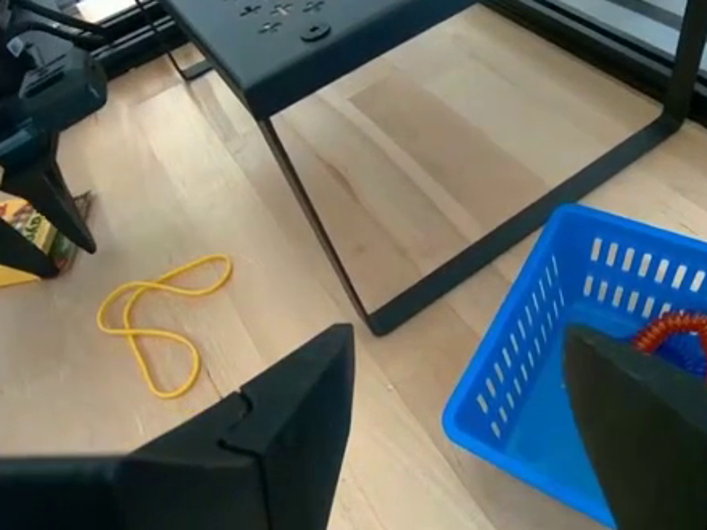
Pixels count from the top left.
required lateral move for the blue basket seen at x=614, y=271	right
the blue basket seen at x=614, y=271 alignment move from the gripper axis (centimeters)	right 7.7, down 3.1
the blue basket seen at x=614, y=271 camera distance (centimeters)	23.1
